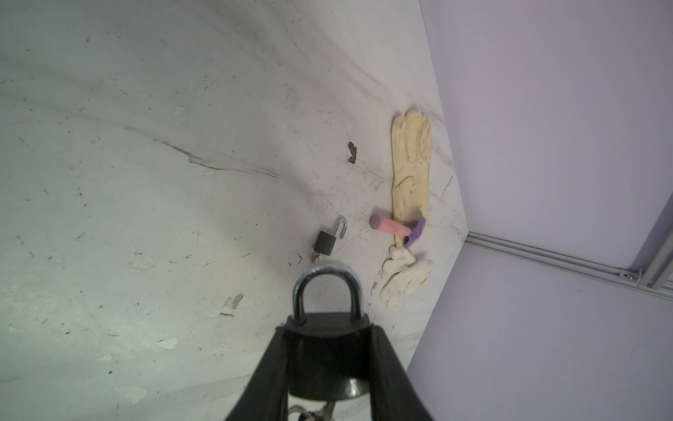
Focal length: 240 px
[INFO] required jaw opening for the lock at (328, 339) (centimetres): 3
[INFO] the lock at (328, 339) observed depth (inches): 3
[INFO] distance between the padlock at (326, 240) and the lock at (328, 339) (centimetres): 26
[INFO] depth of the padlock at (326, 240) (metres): 0.34
